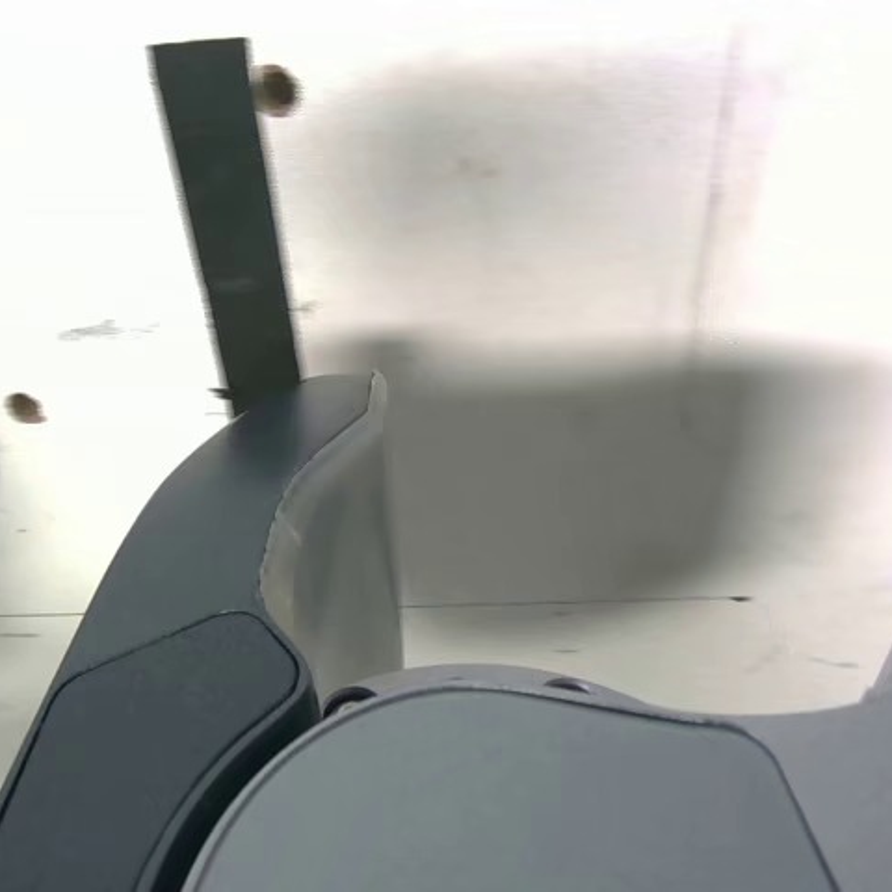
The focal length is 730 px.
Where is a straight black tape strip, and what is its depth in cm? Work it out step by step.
Pixel: (229, 222)
Edges: (189, 231), (273, 214)
Apparent size = √((273 - 189)² + (231 - 214)²) = 86 px
True size ≈ 1.9 cm
Distance = focal length · true size / apparent size = 730 · 1.9 / 86 = 16.1 cm
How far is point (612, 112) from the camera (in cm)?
14.1
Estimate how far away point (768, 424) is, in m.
0.178
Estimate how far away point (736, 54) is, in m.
0.135
